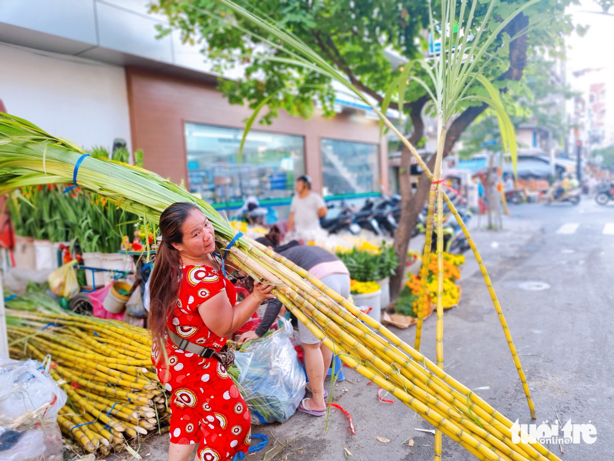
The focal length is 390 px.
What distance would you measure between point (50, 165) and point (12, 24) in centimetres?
374

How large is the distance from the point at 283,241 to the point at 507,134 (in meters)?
3.78

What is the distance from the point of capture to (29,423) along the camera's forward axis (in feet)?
7.47

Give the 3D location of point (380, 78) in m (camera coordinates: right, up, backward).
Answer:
(1.11, 2.27, -5.90)

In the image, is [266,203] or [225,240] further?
[266,203]

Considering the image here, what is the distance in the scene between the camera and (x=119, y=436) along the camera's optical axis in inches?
97.4

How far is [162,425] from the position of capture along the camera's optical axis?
2.72 metres

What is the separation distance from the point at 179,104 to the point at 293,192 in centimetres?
414

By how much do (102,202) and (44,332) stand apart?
1.28m

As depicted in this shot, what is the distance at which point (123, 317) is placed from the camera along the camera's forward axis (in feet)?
12.0

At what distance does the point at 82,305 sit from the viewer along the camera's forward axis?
4.07m

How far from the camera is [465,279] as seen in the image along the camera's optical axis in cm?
630

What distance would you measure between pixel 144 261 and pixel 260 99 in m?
3.74

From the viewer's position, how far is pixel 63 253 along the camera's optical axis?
177 inches

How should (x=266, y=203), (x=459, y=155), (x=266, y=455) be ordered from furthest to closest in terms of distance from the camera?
(x=459, y=155) → (x=266, y=203) → (x=266, y=455)

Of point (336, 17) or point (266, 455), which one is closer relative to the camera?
point (266, 455)

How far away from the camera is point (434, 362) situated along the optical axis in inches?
139

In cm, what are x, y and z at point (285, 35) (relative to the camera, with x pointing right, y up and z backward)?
(-11, 103, -208)

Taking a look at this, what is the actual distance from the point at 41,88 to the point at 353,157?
9.66 metres

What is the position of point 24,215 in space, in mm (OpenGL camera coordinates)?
(-3724, 196, -5180)

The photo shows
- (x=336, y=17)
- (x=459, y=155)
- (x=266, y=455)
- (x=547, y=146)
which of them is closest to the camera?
(x=266, y=455)

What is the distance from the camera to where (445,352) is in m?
3.60
